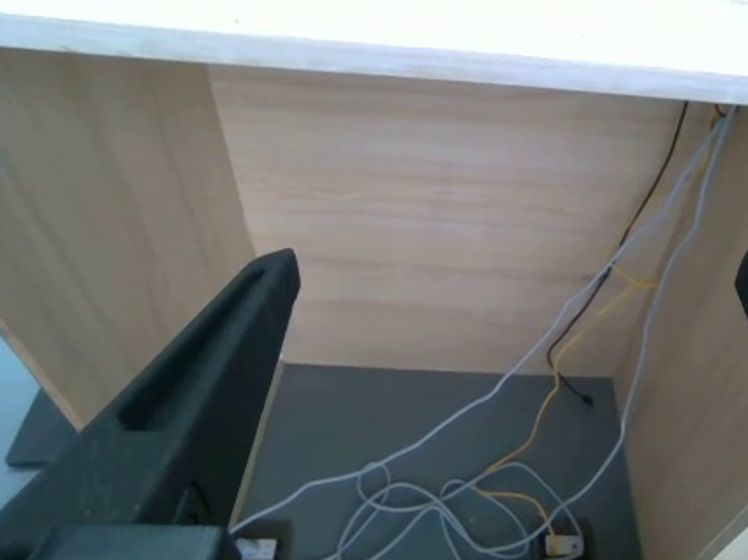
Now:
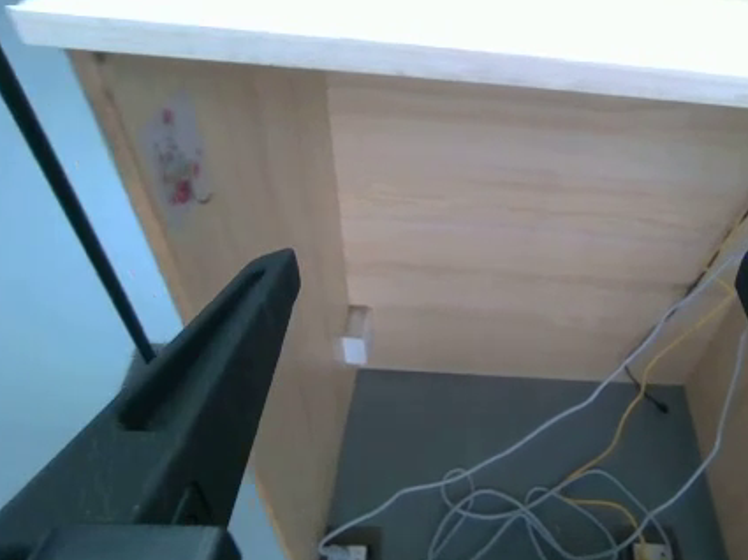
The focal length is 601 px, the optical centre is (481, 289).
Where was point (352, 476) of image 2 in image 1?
[268, 469]
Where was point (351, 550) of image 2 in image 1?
[260, 543]
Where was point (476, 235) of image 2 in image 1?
[380, 227]
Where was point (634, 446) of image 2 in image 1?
[555, 438]
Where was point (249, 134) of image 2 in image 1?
[72, 123]
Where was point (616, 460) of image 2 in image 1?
[534, 452]
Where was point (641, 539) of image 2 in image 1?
[551, 530]
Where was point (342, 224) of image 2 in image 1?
[246, 218]
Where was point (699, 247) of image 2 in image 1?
[603, 238]
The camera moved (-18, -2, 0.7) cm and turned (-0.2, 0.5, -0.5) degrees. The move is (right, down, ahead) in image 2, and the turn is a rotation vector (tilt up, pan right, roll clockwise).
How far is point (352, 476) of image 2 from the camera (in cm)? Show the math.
Match in image 1: (268, 469)
Lens distortion: small
With the camera's turn undone = (268, 469) rotated by (0.2, -0.5, 0.5) degrees = (261, 465)
Disparity in x = 261 - 352 = -91 px
Pixels from centre = 261 - 481 = -220 px
Depth = (focal length * move right - pixels from centre * move ahead) / disparity = (601 * (-18) - (-220) * 0.7) / (-91) = (-10818 - (-154)) / (-91) = -10664 / (-91) = 117.2 cm
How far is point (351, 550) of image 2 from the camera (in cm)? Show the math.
Match in image 1: (260, 543)
Lens distortion: small
With the camera's turn undone = (260, 543) rotated by (0.2, -0.5, 0.5) degrees = (252, 539)
Disparity in x = 252 - 351 = -99 px
Pixels from centre = 252 - 481 = -229 px
Depth = (focal length * move right - pixels from centre * move ahead) / disparity = (601 * (-18) - (-229) * 0.7) / (-99) = (-10818 - (-160.3)) / (-99) = -10657.7 / (-99) = 107.7 cm
